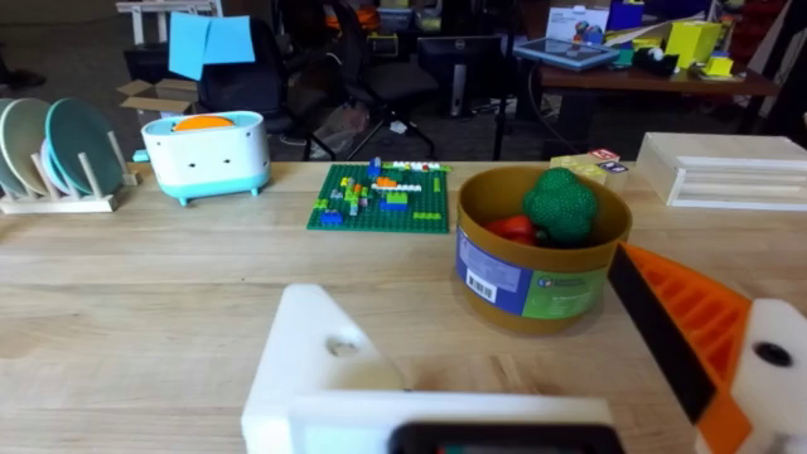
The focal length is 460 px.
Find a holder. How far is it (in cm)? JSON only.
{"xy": [91, 199], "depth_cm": 53.9}
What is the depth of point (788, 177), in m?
0.55
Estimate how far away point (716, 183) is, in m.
0.56
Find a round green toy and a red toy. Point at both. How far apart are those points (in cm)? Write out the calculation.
Round green toy: at (563, 201), depth ~ 38.6 cm
Red toy: at (512, 227), depth ~ 41.3 cm
Offset in the image plane ~ 4.2 cm
Depth offset = 41.3 - 38.6 = 2.7 cm
Total distance = sqrt(offset in the image plane**2 + depth offset**2) = sqrt(4.2**2 + 2.7**2) = 5.0 cm
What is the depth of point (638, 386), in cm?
34.7
